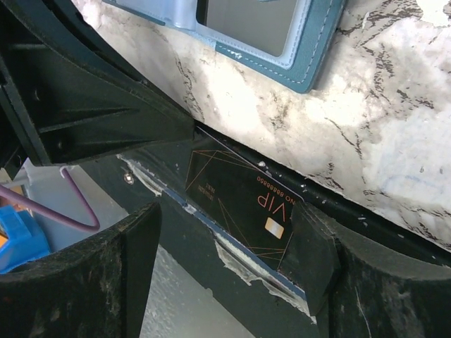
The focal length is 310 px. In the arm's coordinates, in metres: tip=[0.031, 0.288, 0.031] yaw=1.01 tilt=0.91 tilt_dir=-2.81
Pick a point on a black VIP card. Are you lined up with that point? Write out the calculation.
Black VIP card: at (244, 200)
Where the gripper would land if lowered vertically: (261, 193)
Error right in the image ≈ -0.013 m
Error up in the image ≈ -0.008 m
Image right, in the arm's axes = (cos(yaw), sin(yaw)) = (cos(1.01), sin(1.01)) = (0.532, 0.847)
Image up, in the arm's axes = (-sin(yaw), cos(yaw)) = (-0.847, 0.532)
Move = error right · image right + error up · image up = -0.013 · (0.532, 0.847) + (-0.008) · (-0.847, 0.532) = (0.000, -0.015) m
New position = tip + move = (0.031, 0.288) + (0.000, -0.015) = (0.031, 0.273) m
Length of the move = √(0.000² + (-0.015)²) = 0.015 m
Lined up (within 0.02 m)? 0.015 < 0.02, so yes
